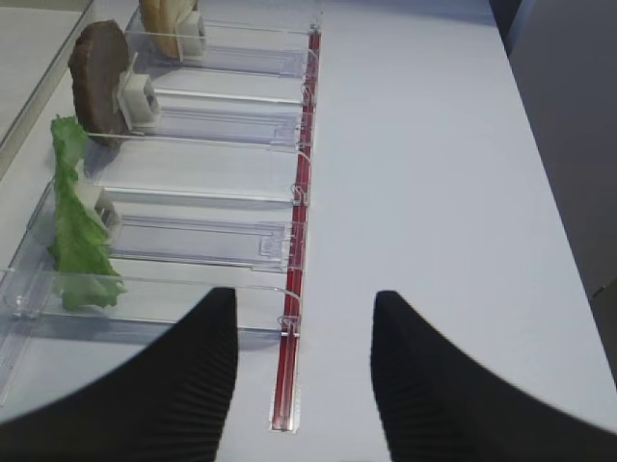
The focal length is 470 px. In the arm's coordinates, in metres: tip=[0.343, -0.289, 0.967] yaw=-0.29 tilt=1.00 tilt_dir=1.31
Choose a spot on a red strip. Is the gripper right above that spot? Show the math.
Red strip: at (294, 290)
Where the gripper would land: (317, 441)
Offset right in the picture ~ -0.015 m
Offset up in the picture ~ 0.093 m
Picture right, in the arm's axes = (cos(yaw), sin(yaw)) = (cos(-0.29), sin(-0.29)) = (0.958, -0.286)
Picture up, in the arm's axes = (-sin(yaw), cos(yaw)) = (0.286, 0.958)
Move = offset right * picture right + offset up * picture up = -0.015 * (0.958, -0.286) + 0.093 * (0.286, 0.958) = (0.012, 0.093) m
Goal = tip + move = (0.343, -0.289) + (0.012, 0.093) = (0.355, -0.196) m
Length of the move = sqrt(0.012**2 + 0.093**2) = 0.094 m
Lined up (within 0.02 m)? 0.094 >= 0.02, so no
